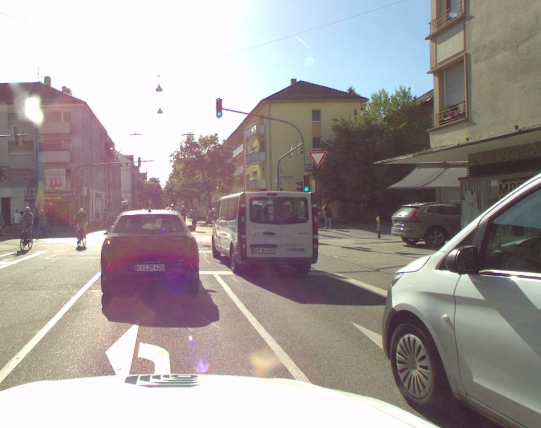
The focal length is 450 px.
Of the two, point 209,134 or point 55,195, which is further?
point 209,134

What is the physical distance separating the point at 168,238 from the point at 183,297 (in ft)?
3.42

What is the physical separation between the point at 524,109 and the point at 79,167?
3177 cm

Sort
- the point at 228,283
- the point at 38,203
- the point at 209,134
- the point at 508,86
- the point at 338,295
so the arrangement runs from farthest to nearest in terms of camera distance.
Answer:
the point at 209,134
the point at 38,203
the point at 508,86
the point at 228,283
the point at 338,295

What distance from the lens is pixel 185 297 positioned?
7.50 meters

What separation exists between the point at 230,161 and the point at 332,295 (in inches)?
1926

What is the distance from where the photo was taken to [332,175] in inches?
1877

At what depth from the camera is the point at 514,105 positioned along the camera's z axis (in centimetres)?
1208

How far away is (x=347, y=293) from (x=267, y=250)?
2.23m

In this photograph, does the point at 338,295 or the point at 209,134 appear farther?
the point at 209,134

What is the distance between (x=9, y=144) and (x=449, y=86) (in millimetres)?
40169

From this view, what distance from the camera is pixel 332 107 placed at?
156 ft

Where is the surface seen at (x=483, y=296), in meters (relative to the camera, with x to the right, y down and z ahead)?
(1.22, 0.49, 3.16)

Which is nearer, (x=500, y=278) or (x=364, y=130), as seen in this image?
(x=500, y=278)

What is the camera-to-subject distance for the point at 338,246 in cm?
1881

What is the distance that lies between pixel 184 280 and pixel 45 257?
8.25 m

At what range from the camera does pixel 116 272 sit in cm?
713

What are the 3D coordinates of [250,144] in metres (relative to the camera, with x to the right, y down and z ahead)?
(-2.89, -8.21, 54.49)

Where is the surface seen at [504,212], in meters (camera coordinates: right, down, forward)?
(1.34, -0.01, 3.16)

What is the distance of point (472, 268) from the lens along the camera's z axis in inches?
129

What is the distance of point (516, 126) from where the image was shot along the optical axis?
10.8 metres

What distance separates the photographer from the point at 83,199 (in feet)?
134

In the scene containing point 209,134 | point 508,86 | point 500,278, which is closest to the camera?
point 500,278
